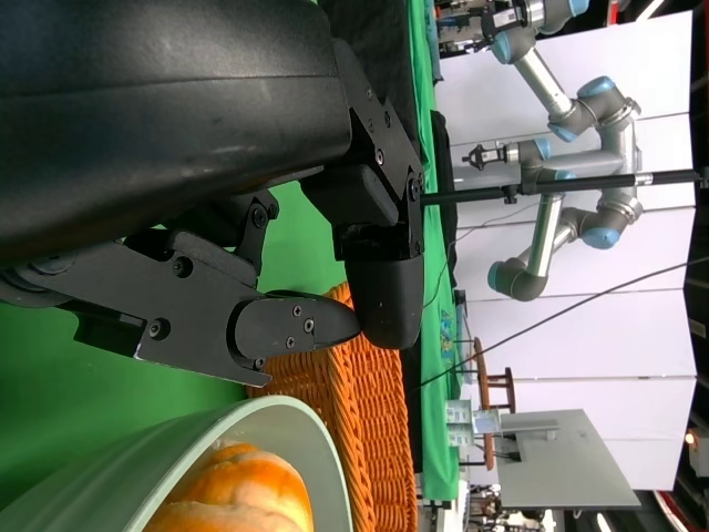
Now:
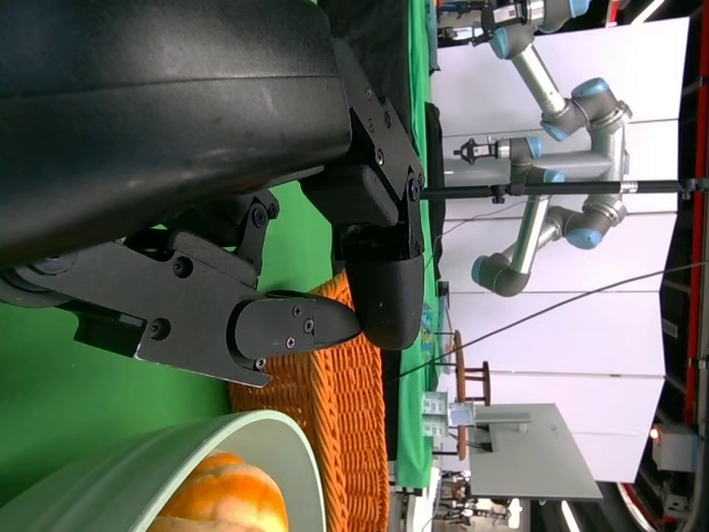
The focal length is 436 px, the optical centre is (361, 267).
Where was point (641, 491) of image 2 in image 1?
[681, 500]
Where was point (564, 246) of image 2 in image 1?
[580, 247]
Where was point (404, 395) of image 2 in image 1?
[427, 403]
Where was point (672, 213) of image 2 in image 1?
[691, 207]
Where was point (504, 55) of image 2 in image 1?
[507, 60]
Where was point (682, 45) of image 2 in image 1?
[687, 41]
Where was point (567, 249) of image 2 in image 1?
[584, 250]
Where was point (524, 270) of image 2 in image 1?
[541, 274]
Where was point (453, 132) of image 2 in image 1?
[461, 140]
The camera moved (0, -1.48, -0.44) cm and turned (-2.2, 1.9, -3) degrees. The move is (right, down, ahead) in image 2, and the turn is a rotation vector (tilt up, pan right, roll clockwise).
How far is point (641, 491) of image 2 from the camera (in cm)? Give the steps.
Same point in image 1: (681, 500)
Lens distortion: small
Corrected for the turn = (681, 500) rotated by (2.2, -1.9, 3) degrees = (642, 489)
Disparity in y = 489 − 491 = -2 px, too small to triangulate
Depth ≈ 493.4 cm
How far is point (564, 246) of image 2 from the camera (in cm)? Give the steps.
Same point in image 1: (580, 247)
Lens distortion: small
Corrected for the turn = (580, 247) rotated by (2.2, -1.9, 3) degrees = (564, 242)
Disparity in y = 242 − 246 = -4 px, too small to triangulate
Depth ≈ 201.3 cm
